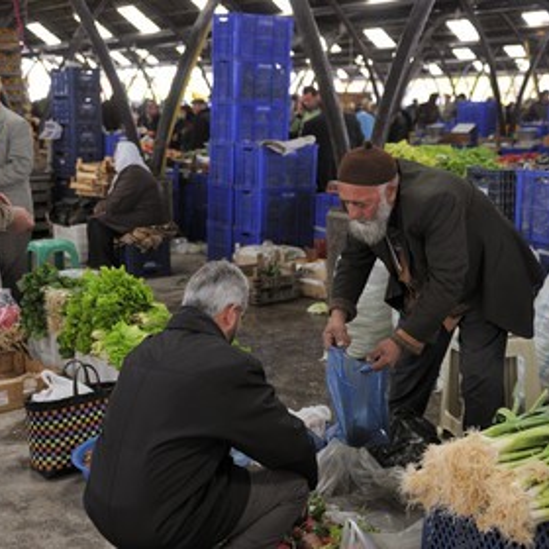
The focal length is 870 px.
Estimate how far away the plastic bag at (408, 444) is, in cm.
366.4
